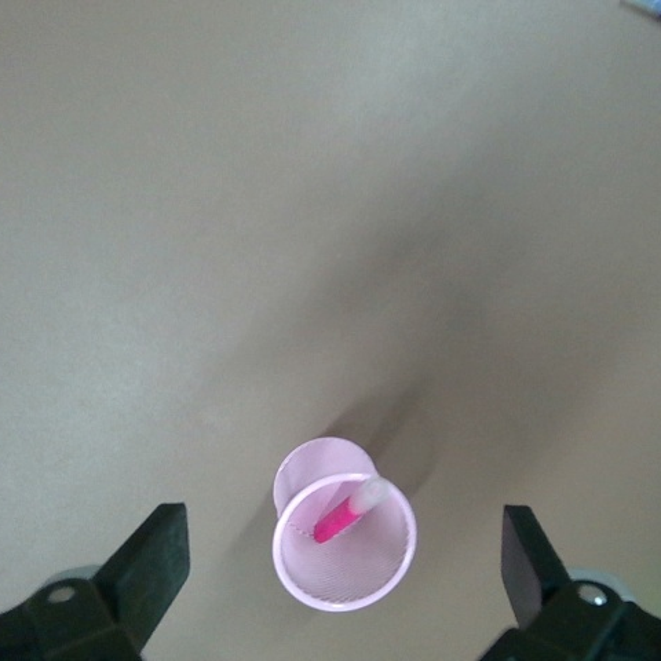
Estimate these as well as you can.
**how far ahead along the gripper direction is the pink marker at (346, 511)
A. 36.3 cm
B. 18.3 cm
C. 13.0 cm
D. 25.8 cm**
B. 18.3 cm

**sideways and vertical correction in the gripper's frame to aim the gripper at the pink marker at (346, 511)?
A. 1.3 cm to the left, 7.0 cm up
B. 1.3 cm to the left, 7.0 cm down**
B. 1.3 cm to the left, 7.0 cm down

